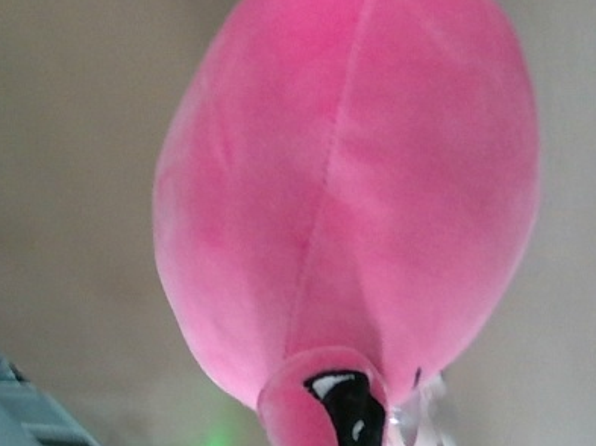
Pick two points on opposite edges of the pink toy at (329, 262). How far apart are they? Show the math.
Real span ≈ 13.3 cm
Opposite edges: (159, 161), (466, 344)
Apparent span = √((466 - 159)² + (344 - 161)²) = 357 px
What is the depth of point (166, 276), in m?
0.219
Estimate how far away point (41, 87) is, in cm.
53.0
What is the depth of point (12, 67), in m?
0.520
